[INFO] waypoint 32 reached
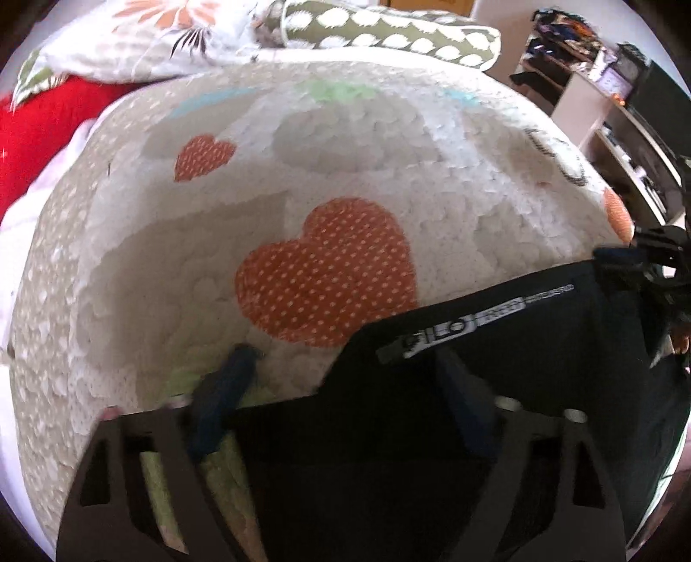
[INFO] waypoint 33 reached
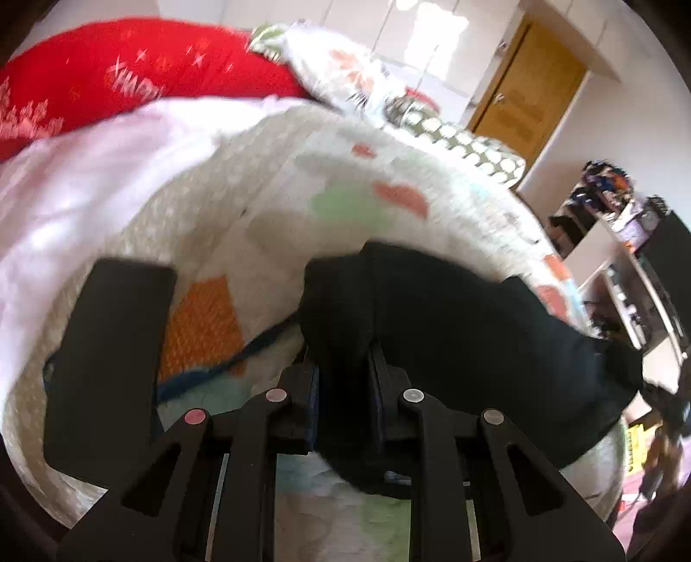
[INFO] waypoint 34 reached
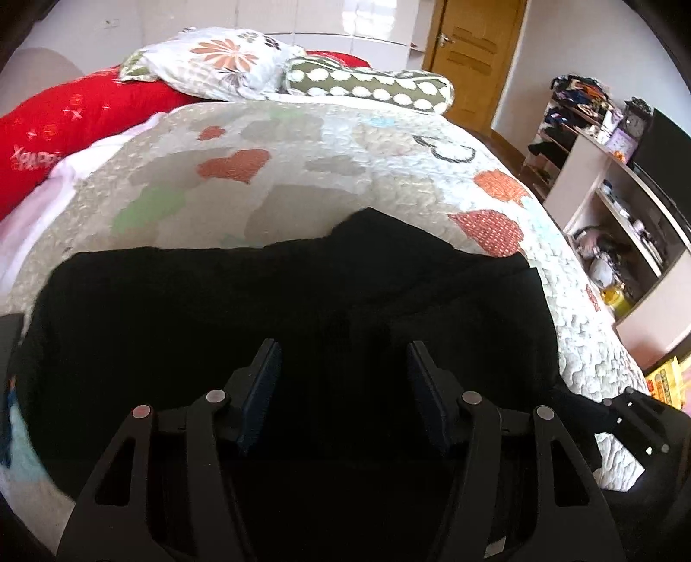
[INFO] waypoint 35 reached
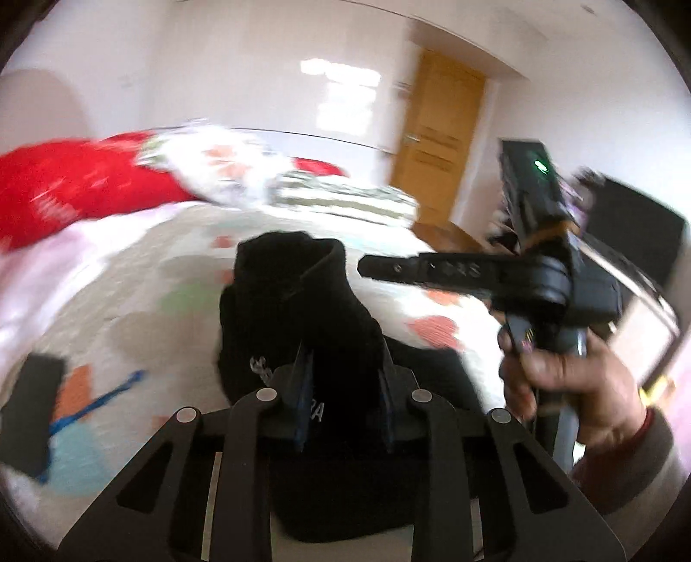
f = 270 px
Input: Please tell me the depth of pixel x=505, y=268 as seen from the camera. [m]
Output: About 0.103 m.
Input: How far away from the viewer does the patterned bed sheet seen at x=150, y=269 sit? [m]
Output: About 0.368 m.
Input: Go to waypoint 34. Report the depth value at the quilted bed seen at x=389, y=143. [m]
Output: About 0.348 m.
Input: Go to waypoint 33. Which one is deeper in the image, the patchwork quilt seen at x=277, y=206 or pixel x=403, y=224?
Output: Pixel x=403, y=224.
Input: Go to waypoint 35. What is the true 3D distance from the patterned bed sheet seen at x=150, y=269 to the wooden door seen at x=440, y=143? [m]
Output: About 3.052 m.
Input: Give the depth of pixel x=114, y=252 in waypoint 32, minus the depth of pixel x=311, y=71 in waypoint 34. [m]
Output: -0.339 m.
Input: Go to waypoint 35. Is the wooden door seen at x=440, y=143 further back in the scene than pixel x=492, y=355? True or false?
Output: True.
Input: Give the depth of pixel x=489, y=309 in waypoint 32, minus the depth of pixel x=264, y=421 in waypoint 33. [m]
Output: 0.050 m.
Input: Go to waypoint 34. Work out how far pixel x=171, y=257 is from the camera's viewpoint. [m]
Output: About 0.132 m.
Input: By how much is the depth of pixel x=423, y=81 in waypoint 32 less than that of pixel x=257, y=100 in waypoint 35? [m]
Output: 1.425 m.
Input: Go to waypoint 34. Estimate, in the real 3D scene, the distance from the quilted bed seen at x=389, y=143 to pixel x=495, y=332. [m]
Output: About 0.316 m.
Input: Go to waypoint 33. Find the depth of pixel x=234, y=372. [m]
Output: About 0.142 m.
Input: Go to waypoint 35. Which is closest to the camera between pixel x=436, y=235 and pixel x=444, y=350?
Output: Pixel x=444, y=350.
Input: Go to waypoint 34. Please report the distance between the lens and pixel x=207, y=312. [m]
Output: About 0.120 m.
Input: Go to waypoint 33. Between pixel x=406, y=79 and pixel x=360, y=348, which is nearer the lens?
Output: Pixel x=360, y=348.
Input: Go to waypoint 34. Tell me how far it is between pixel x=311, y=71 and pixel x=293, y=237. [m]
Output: About 0.506 m.
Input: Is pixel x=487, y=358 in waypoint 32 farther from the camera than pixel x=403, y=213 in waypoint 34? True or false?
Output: False.
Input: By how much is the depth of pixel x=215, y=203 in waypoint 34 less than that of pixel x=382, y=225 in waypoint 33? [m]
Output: 0.068 m.
